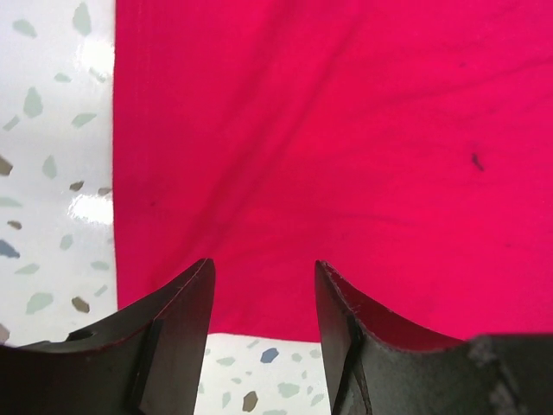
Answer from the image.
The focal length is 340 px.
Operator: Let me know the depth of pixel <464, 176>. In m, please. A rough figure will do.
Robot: About 0.27 meters.
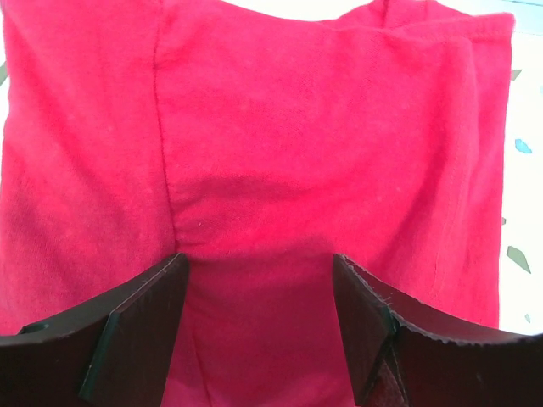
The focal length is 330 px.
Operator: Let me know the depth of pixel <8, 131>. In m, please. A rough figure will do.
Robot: About 0.14 meters.
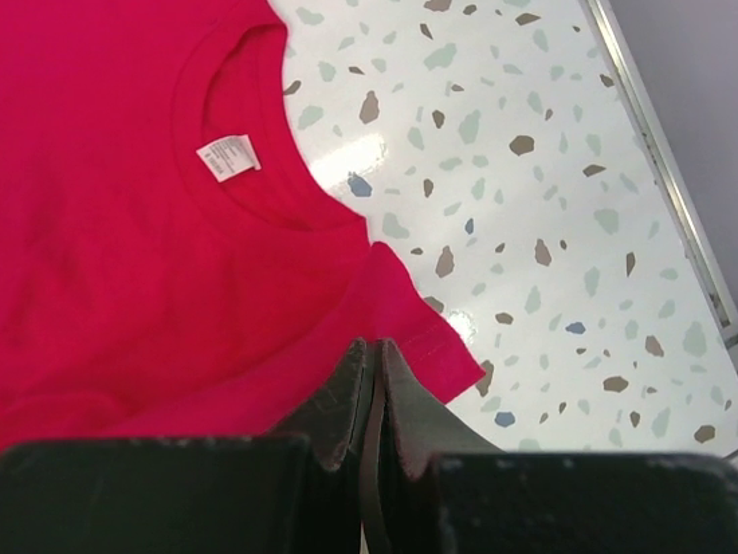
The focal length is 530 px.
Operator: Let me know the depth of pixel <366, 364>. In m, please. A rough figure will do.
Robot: About 0.12 meters.
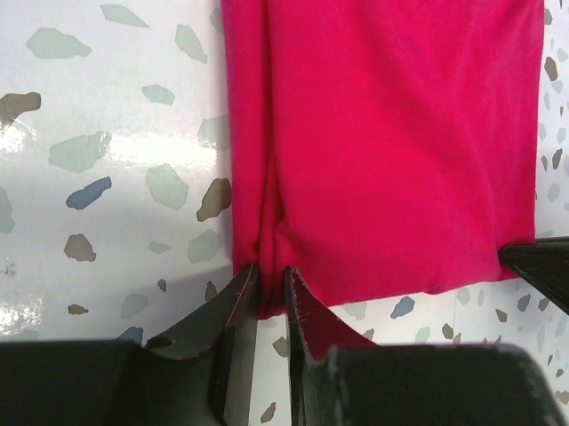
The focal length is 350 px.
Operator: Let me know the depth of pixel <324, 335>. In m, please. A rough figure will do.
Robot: About 0.08 meters.
